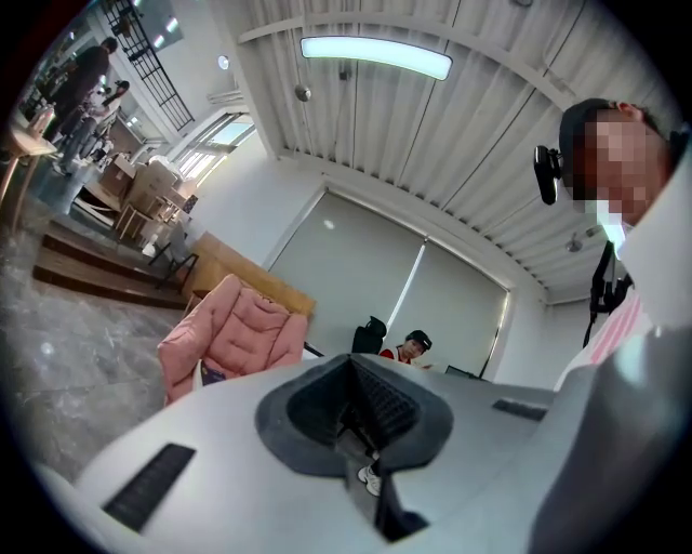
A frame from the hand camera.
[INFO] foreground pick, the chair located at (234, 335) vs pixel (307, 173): the chair located at (234, 335)
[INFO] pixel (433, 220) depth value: 1.85 meters
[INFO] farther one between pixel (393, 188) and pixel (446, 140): pixel (393, 188)
